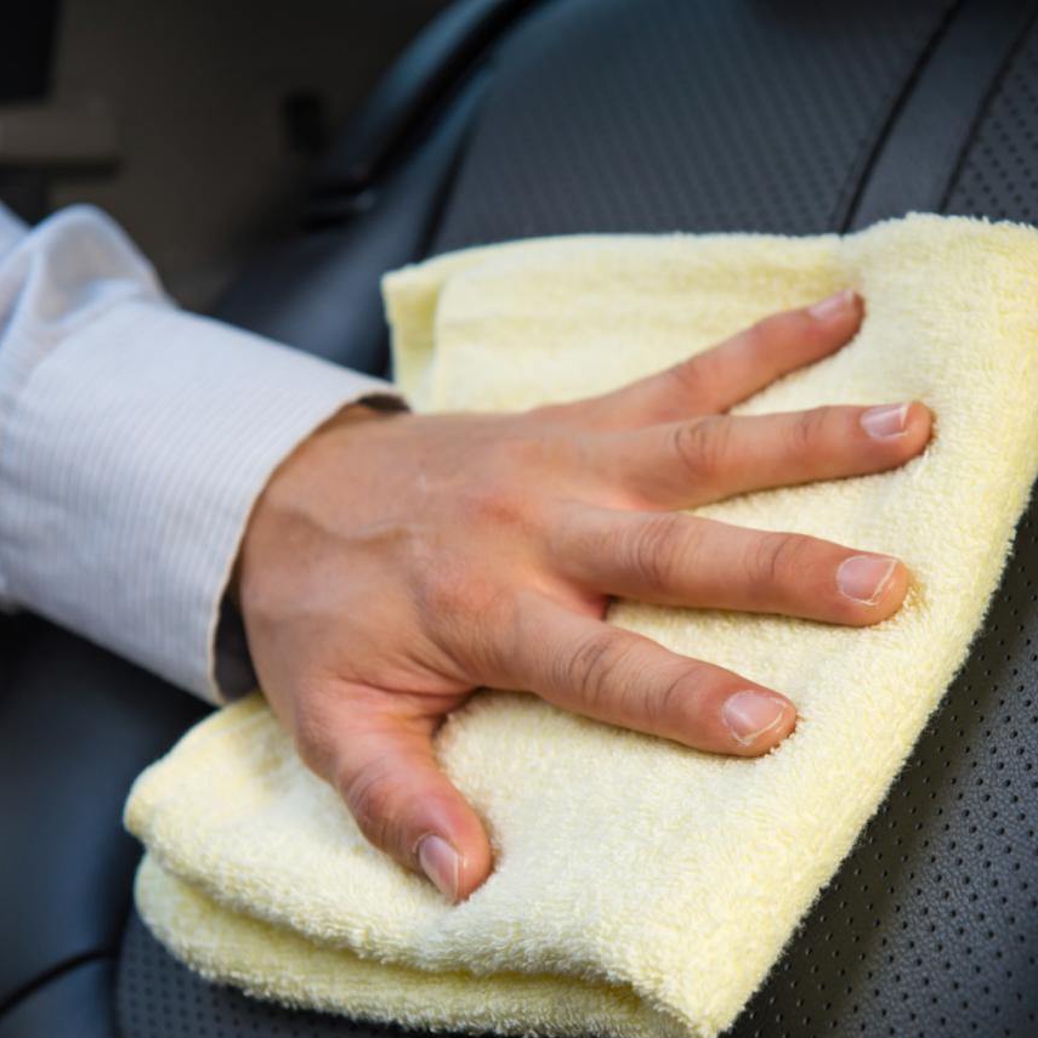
In terms of distance to the camera, between the yellow microfiber towel near column 616, row 805 and the shirt cuff the larger belongs to the shirt cuff.
The real-world width of the yellow microfiber towel near column 616, row 805 is close to 16.3 cm.
From the image, the width of the shirt cuff is estimated at 9.6 cm.
